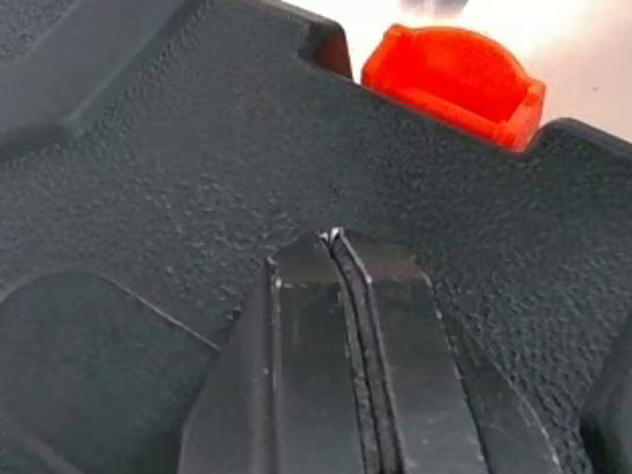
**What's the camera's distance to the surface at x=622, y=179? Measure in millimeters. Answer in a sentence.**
The depth of the surface at x=622, y=179 is 112 millimeters.

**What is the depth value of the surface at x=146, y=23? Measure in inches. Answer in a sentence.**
The surface at x=146, y=23 lies at roughly 5.0 inches from the camera.

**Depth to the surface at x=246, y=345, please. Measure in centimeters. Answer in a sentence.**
In camera coordinates, the surface at x=246, y=345 has a depth of 8.0 centimeters.

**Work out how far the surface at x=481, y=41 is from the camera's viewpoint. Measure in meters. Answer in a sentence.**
The estimated depth of the surface at x=481, y=41 from the camera is 0.135 meters.

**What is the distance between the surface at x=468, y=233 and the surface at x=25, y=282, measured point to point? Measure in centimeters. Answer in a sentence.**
The distance of the surface at x=468, y=233 from the surface at x=25, y=282 is about 5.7 centimeters.

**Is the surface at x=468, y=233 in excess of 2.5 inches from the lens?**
yes

